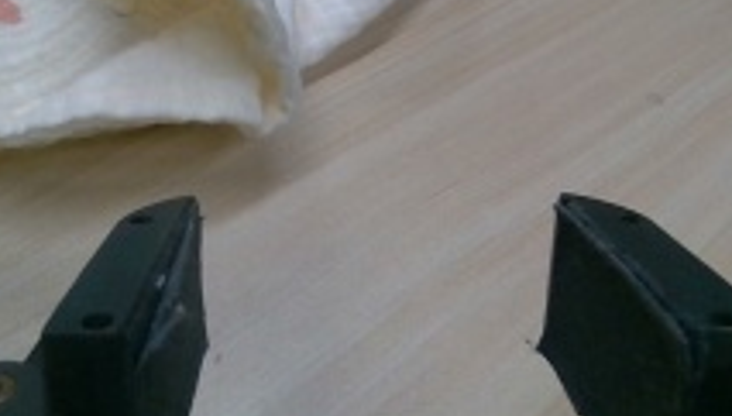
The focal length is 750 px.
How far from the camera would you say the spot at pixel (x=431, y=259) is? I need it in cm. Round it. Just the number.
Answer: 19
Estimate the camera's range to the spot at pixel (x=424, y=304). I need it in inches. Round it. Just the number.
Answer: 7
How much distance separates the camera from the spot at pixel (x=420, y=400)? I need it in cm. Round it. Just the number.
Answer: 16
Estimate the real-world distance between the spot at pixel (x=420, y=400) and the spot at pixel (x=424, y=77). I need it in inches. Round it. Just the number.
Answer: 4
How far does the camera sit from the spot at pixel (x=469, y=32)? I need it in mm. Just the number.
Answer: 248
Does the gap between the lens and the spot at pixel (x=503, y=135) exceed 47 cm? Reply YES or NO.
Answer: NO
